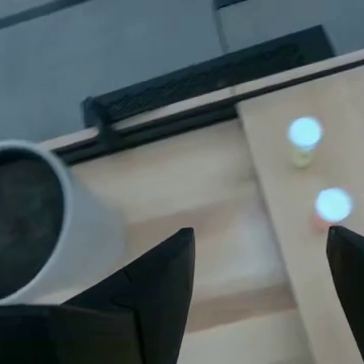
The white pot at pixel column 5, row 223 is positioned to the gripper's left.
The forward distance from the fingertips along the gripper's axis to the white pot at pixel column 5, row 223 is 144 millimeters.
